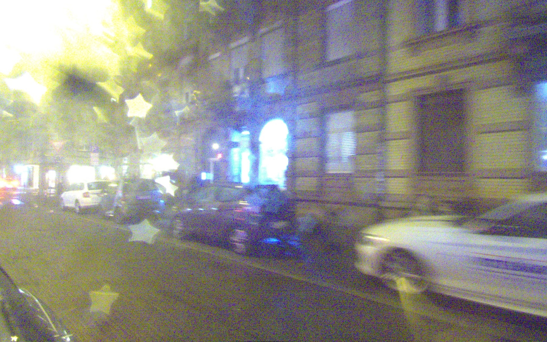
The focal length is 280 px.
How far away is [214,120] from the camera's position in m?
12.7

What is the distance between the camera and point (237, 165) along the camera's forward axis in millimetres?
13307

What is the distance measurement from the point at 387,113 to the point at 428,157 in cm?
166

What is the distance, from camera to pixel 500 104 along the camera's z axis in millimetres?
6699

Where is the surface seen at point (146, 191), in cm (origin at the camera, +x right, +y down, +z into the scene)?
(-438, 74, 1018)

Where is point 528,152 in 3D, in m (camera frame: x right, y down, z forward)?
(5.80, -0.37, 6.36)

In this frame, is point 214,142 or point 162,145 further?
point 162,145

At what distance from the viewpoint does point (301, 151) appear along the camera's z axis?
33.9 ft

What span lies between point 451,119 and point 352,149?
113 inches

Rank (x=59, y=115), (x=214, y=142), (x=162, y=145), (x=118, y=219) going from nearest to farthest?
(x=118, y=219) < (x=214, y=142) < (x=162, y=145) < (x=59, y=115)

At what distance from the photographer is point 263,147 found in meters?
12.1

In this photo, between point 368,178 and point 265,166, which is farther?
point 265,166

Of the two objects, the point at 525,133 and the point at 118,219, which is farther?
the point at 118,219

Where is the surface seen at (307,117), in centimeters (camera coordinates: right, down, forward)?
(138, -183, 1020)

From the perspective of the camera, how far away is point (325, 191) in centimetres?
969

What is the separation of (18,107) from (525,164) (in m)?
68.3

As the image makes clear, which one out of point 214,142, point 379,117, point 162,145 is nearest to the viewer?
point 379,117

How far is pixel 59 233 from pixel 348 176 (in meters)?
8.64

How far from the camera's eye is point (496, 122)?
671 cm

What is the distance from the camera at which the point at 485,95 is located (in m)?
6.91

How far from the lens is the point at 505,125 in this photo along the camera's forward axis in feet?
21.6

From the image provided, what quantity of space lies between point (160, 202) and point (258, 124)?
480 cm

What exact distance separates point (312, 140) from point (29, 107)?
53155 millimetres
